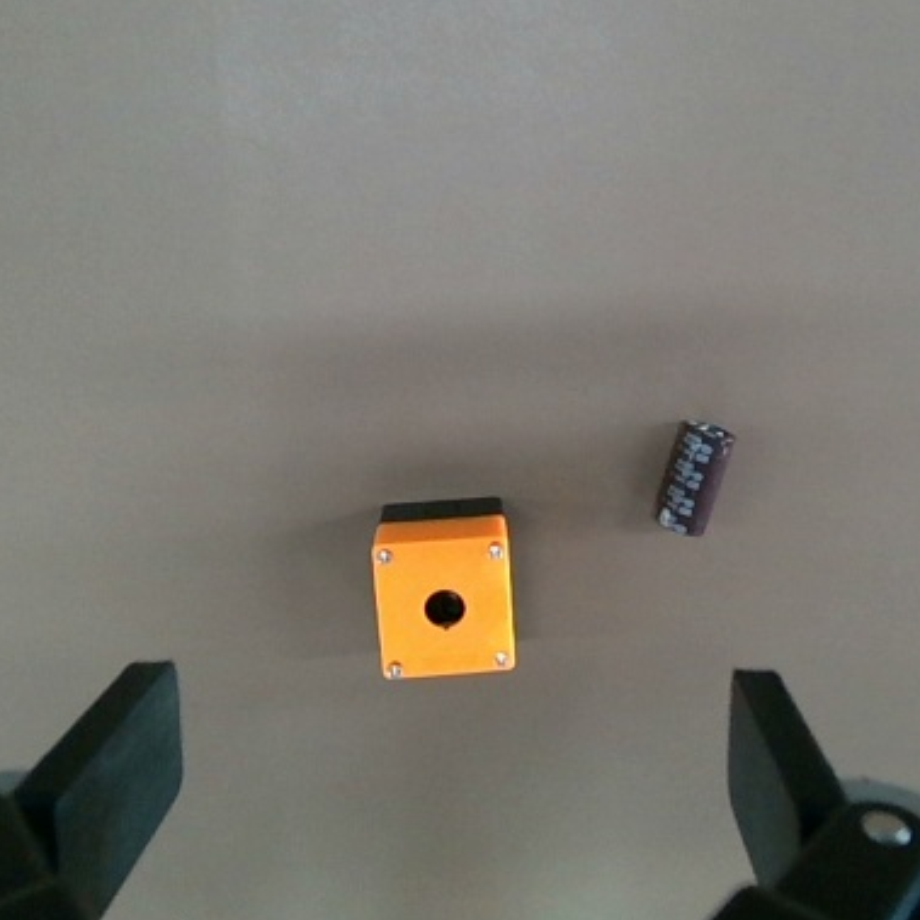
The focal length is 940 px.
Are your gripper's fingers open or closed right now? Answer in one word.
Open

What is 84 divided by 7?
84 divided by 7 is 12.

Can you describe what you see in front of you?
I see a plain grey-brown surface with an orange box on a black base, which has a round hole in its face and a screw at each corner. To its right is a small dark cylinder with pale markings. Two dark gripper fingers show at the lower left and lower right edges.

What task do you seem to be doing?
I seem to be getting ready to pick up an object from the surface, though nothing is in my grip yet.

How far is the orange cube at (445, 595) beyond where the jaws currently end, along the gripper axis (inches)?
approximately 13.8 inches

